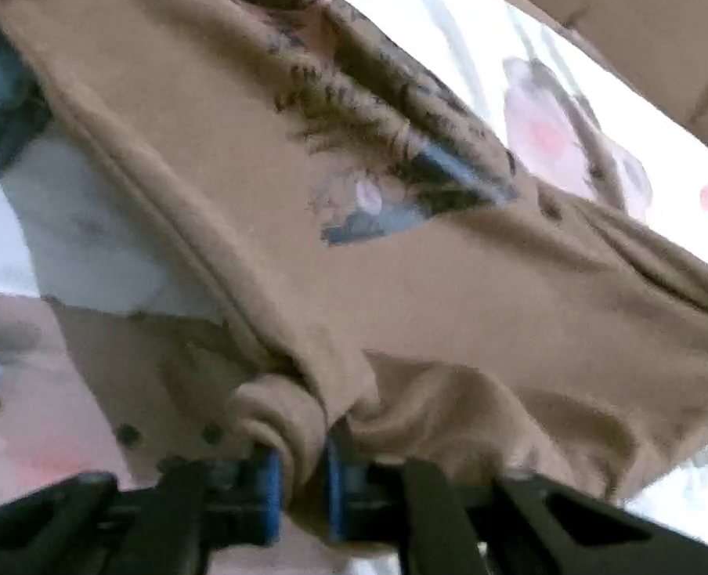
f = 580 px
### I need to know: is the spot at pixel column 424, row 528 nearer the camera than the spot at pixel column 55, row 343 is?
yes

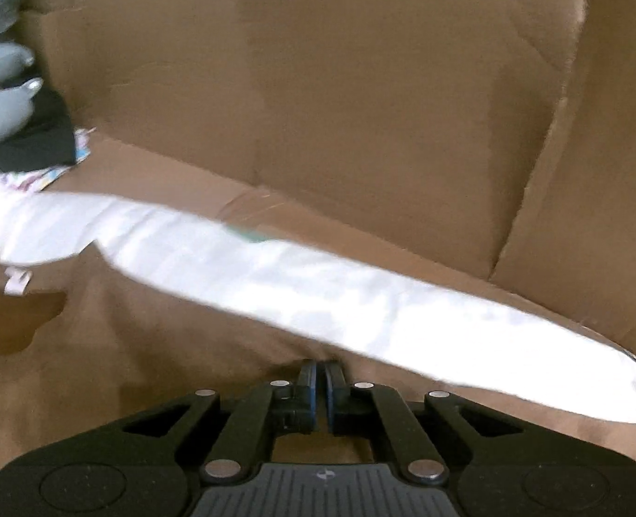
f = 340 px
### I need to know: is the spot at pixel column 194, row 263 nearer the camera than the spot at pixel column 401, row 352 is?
no

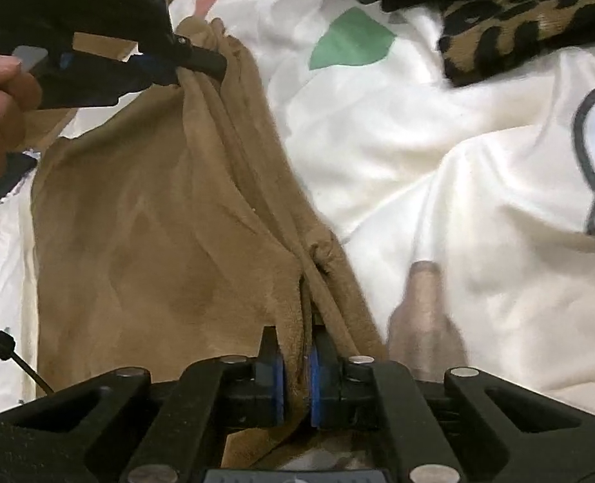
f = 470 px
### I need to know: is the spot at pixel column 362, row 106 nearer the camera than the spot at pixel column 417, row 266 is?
no

